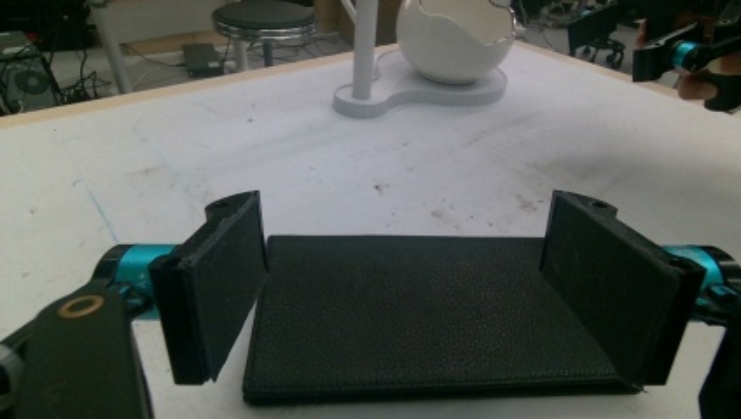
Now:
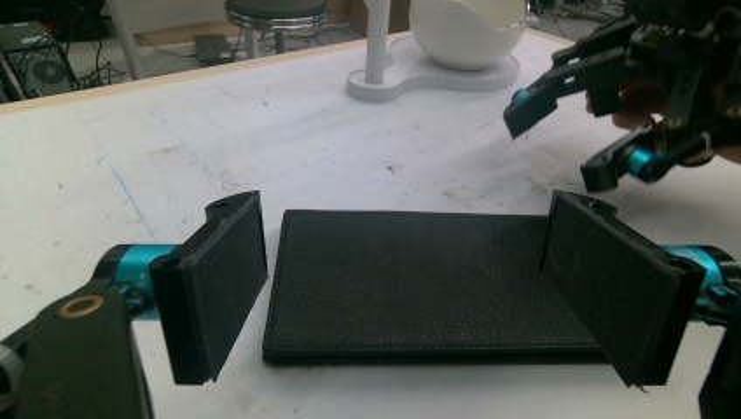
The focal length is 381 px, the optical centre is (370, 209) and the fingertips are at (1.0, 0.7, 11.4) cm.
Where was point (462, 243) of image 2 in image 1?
[451, 269]
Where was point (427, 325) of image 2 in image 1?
[415, 360]
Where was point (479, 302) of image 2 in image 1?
[469, 333]
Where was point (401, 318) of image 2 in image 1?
[388, 352]
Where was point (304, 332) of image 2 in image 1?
[287, 371]
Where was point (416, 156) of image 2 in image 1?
[404, 174]
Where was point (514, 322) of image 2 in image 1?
[505, 354]
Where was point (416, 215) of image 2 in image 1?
[404, 238]
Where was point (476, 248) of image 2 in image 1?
[465, 274]
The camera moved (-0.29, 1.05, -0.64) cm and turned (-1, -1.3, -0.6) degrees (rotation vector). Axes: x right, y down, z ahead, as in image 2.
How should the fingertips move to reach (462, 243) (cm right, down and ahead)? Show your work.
In image 1: (451, 269)
Lens distortion: small
With the camera's turn undone = (451, 269) rotated by (1, 1.3, 0.6) degrees = (459, 263)
Disparity in y = 263 - 243 = 20 px
Pixels from centre = 263 - 209 = 54 px
Depth = (focal length * move down - pixels from centre * move ahead) / disparity = (381 * 1.05 - 54 * (-0.64)) / 20 = (400.05 - (-34.56)) / 20 = 434.61 / 20 = 21.7 cm
Right of the camera = (x - centre x) * depth / focal length = (462 - 370) * 21.7 / 381 = 5.2 cm
Down from the camera = (y - centre y) * depth / focal length = (243 - 209) * 21.7 / 381 = 1.9 cm
Offset = (right, down, depth) - fingertips = (5.2, 1.9, 21.7) - (1.0, 0.7, 11.4) = (4.2, 1.2, 10.3) cm
If I closed now, would that point be between the fingertips? no
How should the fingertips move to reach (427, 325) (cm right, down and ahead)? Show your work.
In image 1: (415, 360)
Lens distortion: small
With the camera's turn undone = (415, 360) rotated by (1, 1.3, 0.6) degrees = (422, 353)
Disparity in y = 353 - 325 = 28 px
Pixels from centre = 353 - 209 = 144 px
Depth = (focal length * move down - pixels from centre * move ahead) / disparity = (381 * 1.05 - 144 * (-0.64)) / 28 = (400.05 - (-92.16)) / 28 = 492.21 / 28 = 17.6 cm
Right of the camera = (x - centre x) * depth / focal length = (427 - 370) * 17.6 / 381 = 2.6 cm
Down from the camera = (y - centre y) * depth / focal length = (325 - 209) * 17.6 / 381 = 5.4 cm
Offset = (right, down, depth) - fingertips = (2.6, 5.4, 17.6) - (1.0, 0.7, 11.4) = (1.6, 4.7, 6.2) cm
If I closed now, would that point be between the fingertips? no
